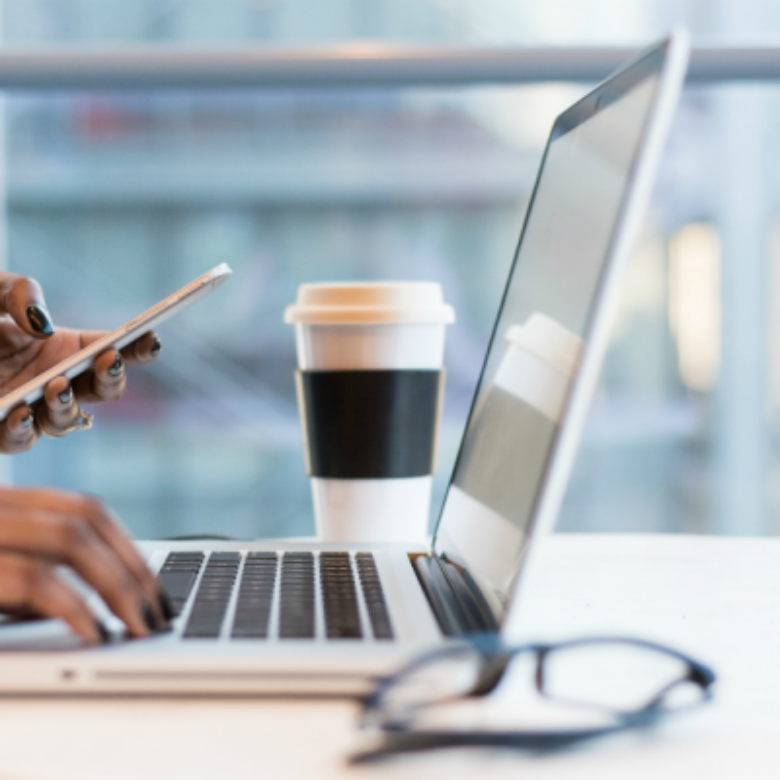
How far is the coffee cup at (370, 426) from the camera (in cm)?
75.0
